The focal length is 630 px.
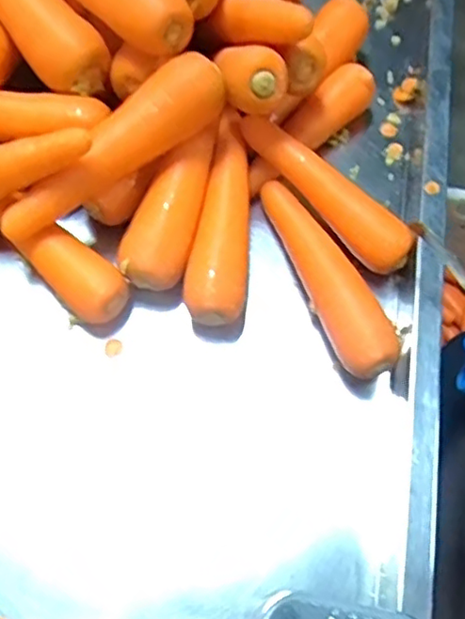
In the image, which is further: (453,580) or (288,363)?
(288,363)

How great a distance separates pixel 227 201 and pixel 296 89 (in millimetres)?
109

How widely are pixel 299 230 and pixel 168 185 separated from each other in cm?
10.7

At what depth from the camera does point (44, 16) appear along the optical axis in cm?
49.0

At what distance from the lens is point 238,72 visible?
0.473 m

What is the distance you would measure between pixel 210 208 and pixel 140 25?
0.441ft

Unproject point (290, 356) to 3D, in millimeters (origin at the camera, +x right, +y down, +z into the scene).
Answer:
(48, 39, 517)

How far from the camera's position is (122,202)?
507 mm

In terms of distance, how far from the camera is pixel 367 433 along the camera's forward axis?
499 mm

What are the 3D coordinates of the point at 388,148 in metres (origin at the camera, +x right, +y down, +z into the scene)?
(0.145, -0.149, 0.588)

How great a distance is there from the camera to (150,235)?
1.565 feet

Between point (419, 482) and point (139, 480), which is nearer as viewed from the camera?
point (419, 482)

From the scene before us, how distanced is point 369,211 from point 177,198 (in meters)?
0.151

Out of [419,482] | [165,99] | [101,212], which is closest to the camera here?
[419,482]

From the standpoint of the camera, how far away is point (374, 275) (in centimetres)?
51.6

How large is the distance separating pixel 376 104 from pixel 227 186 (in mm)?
193

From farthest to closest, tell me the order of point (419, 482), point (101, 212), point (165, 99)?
point (101, 212) → point (165, 99) → point (419, 482)

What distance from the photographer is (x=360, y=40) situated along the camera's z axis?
1.967 ft

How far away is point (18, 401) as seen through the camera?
18.63 inches

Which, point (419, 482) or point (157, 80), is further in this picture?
point (157, 80)

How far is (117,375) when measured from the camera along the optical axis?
0.493 meters

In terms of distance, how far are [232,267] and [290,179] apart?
95mm

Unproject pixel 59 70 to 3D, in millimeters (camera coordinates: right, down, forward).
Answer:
(-127, -177, 491)
